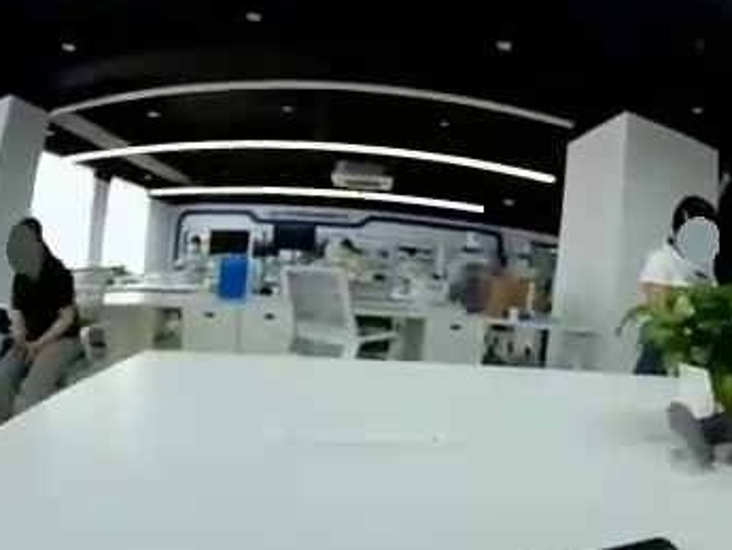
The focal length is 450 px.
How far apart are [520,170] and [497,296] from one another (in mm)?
2385

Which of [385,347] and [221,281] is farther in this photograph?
[221,281]

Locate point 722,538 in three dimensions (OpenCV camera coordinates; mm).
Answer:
(353, 254, 286)

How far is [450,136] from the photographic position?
442.0 centimetres

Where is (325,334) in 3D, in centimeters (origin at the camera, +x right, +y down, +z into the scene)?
(-20.4, 29.2, 223.8)

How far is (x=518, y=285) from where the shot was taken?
301.0 centimetres

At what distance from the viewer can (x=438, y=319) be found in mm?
2770

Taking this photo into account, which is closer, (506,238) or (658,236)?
(658,236)

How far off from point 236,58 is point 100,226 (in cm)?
355.4

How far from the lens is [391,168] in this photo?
5304 millimetres

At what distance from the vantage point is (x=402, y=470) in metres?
0.493

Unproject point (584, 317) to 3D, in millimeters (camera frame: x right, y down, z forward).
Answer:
(1560, 271, 2947)

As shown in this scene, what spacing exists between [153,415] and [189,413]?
6.2 cm

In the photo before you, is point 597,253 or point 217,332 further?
point 597,253

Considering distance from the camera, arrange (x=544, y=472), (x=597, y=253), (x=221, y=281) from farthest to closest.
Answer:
(x=221, y=281) → (x=597, y=253) → (x=544, y=472)

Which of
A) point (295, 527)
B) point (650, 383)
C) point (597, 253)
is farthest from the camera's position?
point (597, 253)

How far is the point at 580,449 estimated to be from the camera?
22.22 inches

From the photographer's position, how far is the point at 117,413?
0.624 m

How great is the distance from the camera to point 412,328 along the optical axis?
9.536 ft

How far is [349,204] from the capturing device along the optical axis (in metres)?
5.370

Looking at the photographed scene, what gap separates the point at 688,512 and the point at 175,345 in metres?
3.168

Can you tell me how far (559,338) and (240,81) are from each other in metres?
3.282

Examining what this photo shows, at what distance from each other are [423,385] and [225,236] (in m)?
4.884
